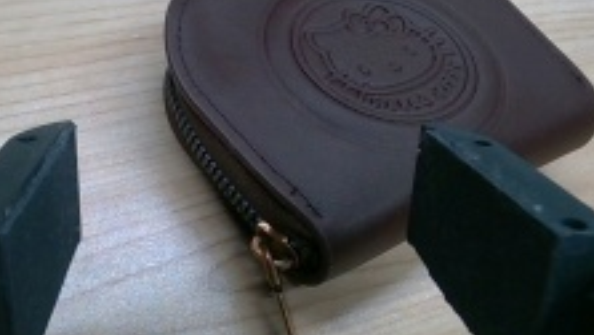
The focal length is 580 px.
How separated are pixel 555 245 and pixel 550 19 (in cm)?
19.0

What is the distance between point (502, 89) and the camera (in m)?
0.158

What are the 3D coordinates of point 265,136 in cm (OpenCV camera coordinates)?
(-0.8, -0.7, 13.0)

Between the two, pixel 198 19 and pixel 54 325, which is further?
pixel 198 19

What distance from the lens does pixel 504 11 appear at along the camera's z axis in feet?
0.582

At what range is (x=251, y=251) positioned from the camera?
0.425ft

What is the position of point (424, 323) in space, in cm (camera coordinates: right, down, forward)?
(2.9, 3.6, 14.5)

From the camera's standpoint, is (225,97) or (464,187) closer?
(464,187)

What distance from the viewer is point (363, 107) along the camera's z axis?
14.1 cm

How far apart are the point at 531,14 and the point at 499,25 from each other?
0.243ft

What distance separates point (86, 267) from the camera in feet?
0.409

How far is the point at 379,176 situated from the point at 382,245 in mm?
15

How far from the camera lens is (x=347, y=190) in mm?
128

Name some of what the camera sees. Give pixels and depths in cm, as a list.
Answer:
- pouch (387, 78): 14.9 cm

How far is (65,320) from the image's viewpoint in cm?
11.7

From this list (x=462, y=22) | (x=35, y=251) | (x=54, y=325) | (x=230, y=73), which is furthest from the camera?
(x=462, y=22)

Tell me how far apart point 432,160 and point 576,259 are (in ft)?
0.092

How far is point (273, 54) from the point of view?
14.3 cm
